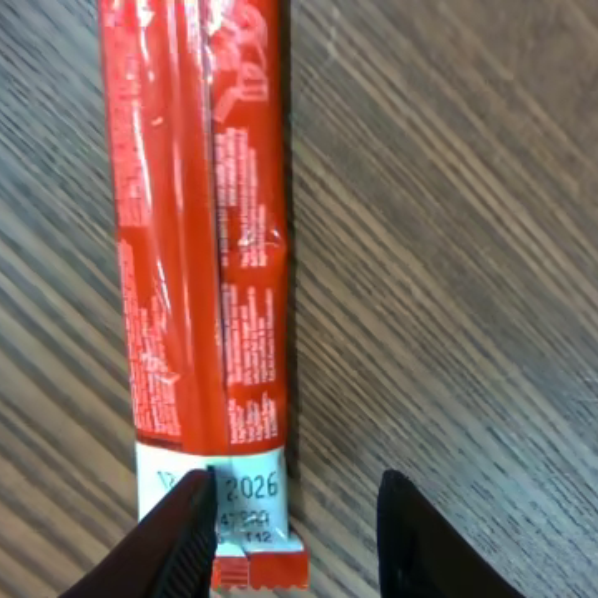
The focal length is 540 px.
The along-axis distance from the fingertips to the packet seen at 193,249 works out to 0.013 m.
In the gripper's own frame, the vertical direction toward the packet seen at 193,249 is up.
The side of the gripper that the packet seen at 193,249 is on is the left.
